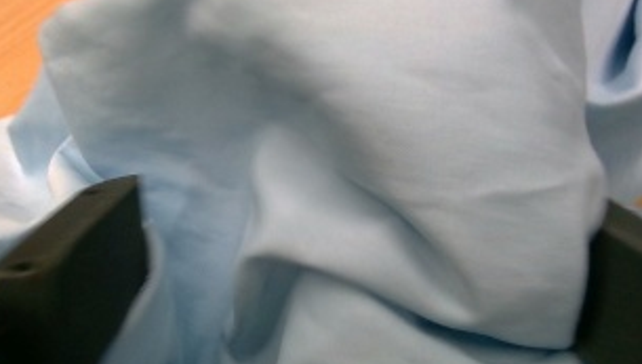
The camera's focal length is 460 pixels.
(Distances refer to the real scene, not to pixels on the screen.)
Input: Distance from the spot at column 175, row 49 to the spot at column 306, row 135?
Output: 29 mm
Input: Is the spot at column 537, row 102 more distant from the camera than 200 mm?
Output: No
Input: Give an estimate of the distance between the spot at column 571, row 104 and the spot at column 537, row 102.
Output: 7 mm
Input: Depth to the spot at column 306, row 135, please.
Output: 73 mm
